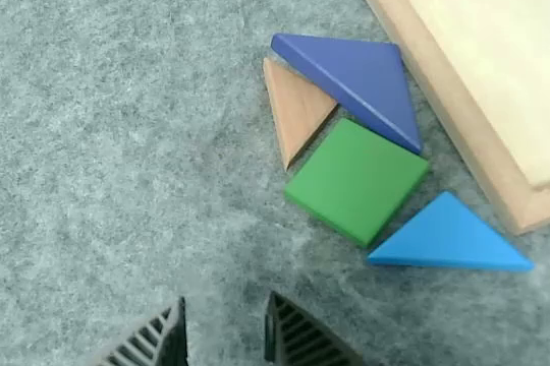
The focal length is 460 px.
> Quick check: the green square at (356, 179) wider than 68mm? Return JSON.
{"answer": false}
